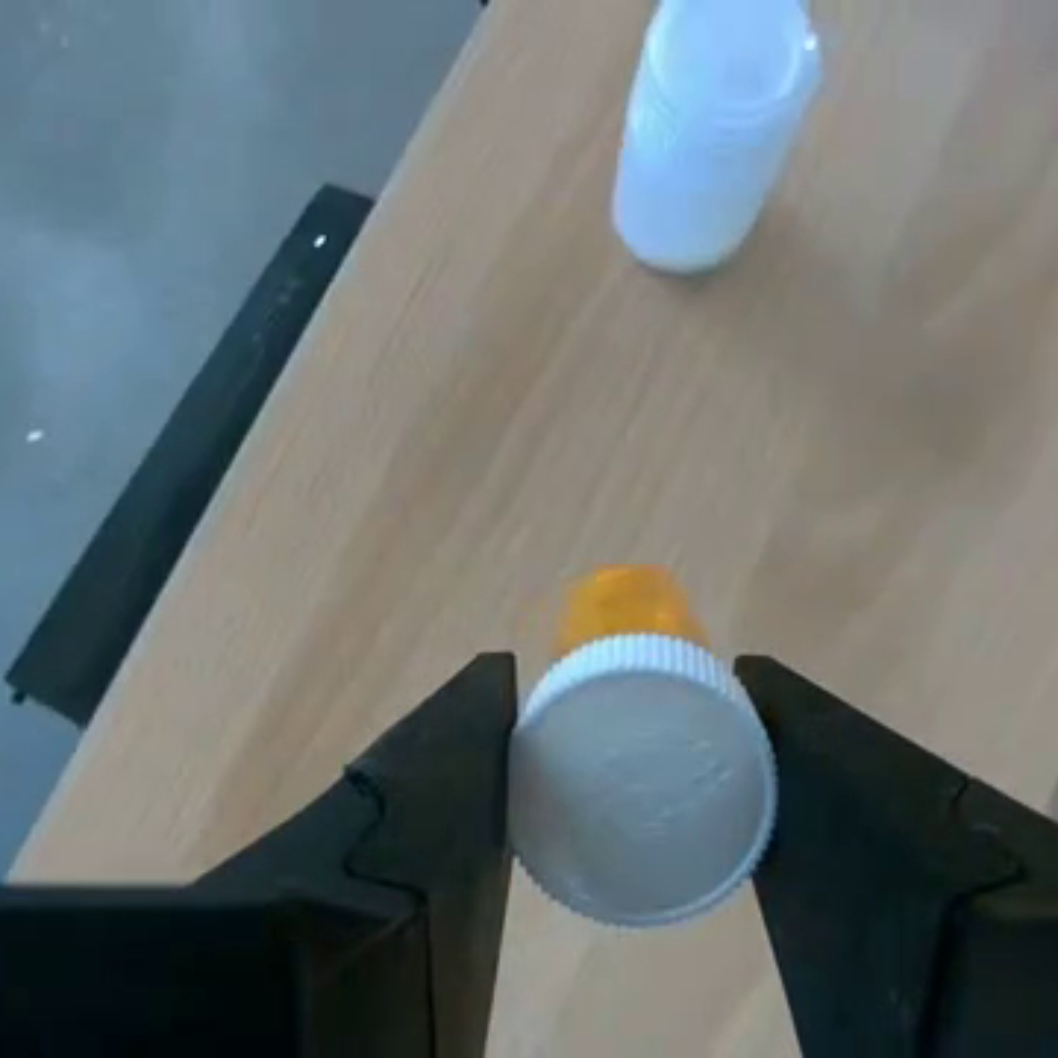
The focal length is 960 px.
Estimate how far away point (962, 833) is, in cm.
6.6
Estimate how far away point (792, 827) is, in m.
0.09
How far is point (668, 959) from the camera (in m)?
0.20
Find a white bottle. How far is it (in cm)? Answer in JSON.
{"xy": [727, 83], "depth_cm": 16.8}
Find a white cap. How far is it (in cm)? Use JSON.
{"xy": [642, 762], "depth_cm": 8.6}
